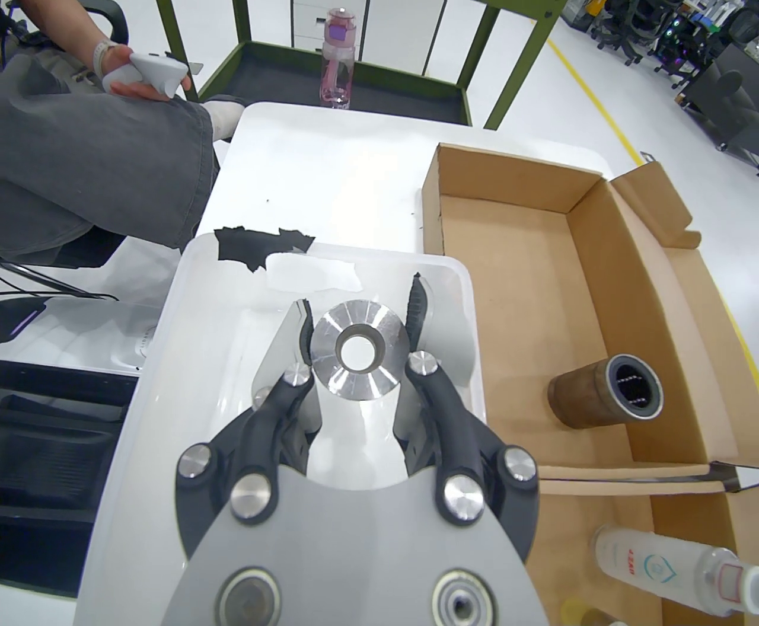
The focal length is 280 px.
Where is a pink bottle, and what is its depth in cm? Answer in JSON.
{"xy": [335, 53], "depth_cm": 59.7}
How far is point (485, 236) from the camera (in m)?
0.34
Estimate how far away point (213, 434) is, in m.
0.22
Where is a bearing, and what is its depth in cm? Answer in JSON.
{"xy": [606, 392], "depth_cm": 20.4}
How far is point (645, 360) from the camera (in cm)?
25.2
